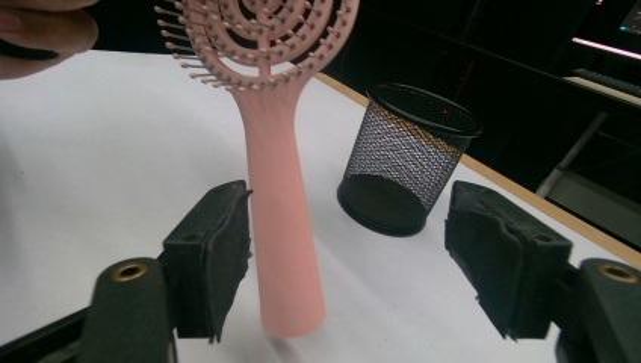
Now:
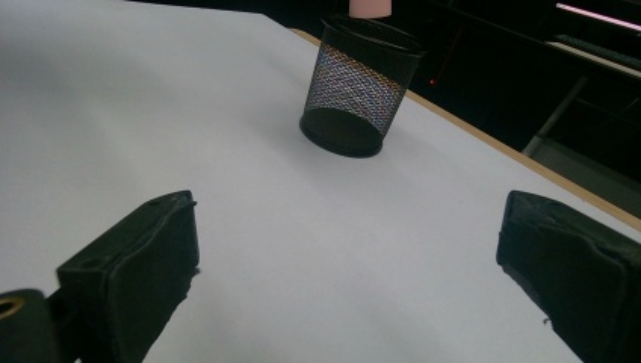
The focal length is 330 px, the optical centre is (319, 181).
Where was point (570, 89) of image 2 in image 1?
[590, 123]
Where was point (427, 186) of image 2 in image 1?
hidden
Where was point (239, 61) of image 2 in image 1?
hidden
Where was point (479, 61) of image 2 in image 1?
[494, 92]
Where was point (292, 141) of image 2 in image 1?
[329, 216]
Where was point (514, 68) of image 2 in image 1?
[531, 101]
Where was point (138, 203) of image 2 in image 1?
hidden
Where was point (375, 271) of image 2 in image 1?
out of view
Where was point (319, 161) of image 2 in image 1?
[360, 241]
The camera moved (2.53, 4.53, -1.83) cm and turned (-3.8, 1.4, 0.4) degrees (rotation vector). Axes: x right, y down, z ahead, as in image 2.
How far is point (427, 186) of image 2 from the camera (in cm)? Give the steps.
In image 1: hidden, so can't triangulate
Depth ≈ 28.5 cm
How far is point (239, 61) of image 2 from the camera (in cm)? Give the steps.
In image 1: hidden, so can't triangulate
Depth ≈ 40.7 cm
